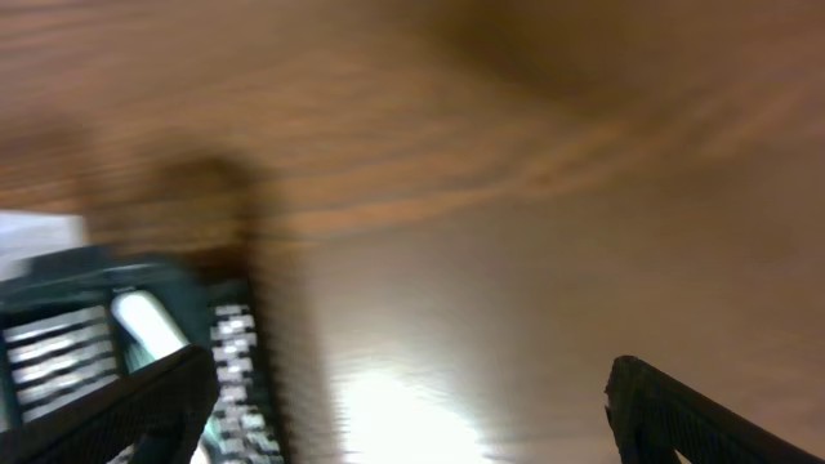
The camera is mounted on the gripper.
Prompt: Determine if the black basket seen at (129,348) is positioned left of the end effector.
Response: Yes.

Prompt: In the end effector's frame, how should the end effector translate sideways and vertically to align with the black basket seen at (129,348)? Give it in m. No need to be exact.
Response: 0.21 m to the left, 0.13 m down.

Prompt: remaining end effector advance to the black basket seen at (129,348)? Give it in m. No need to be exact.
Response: 0.17 m.

